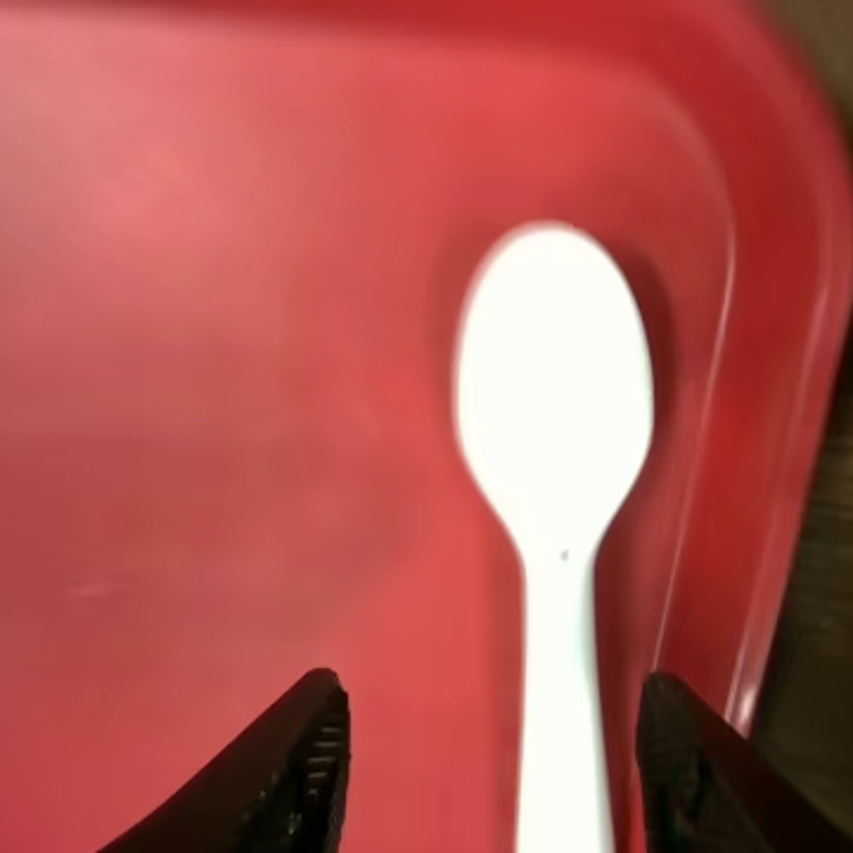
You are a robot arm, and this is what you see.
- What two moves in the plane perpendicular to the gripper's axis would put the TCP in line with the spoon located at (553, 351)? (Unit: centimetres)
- right 1.0 centimetres / up 2.9 centimetres
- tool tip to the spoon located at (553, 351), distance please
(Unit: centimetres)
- 5.8 centimetres
